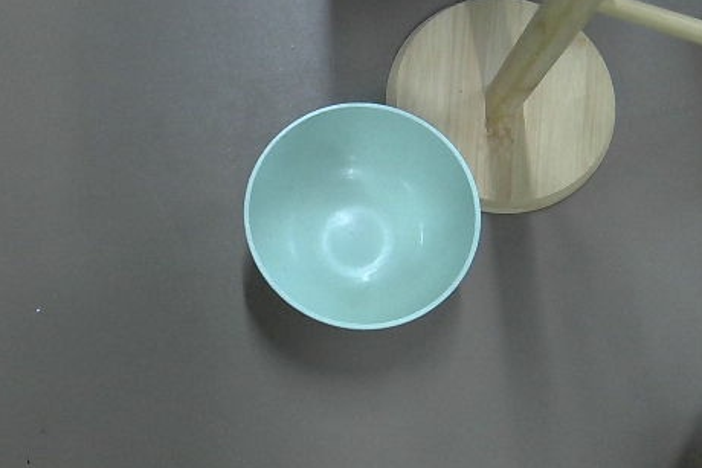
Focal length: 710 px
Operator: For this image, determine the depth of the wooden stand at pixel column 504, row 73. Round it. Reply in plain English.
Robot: 0.42 meters from the camera.
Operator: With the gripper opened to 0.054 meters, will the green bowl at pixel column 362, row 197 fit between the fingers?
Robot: nope
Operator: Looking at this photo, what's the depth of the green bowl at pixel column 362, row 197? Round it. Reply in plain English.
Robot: Somewhere near 0.45 meters.
